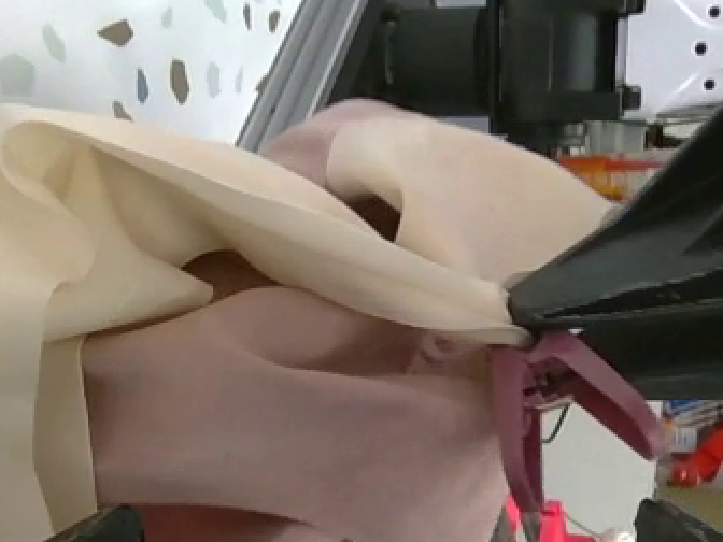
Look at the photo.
Query: Tell me the distance from the viewpoint to the surface at (582, 130). Measure in centimeters.
Result: 45.8
Query: Which lies at the greater depth: the surface at (285, 100) or the surface at (136, 375)?
Result: surface at (285, 100)
Query: the depth at the surface at (594, 112) in centimeters?
Result: 43.9
Query: Looking at this photo, is the surface at (650, 426) or the surface at (403, 265) farther from where the picture was taken?
Result: surface at (403, 265)
Query: How far away does the surface at (306, 534) sit from the point where this was shot in centimeters?
Result: 15.1
Query: How far does the surface at (403, 265) sit from the surface at (136, 375) in centimeters?
Result: 5.4
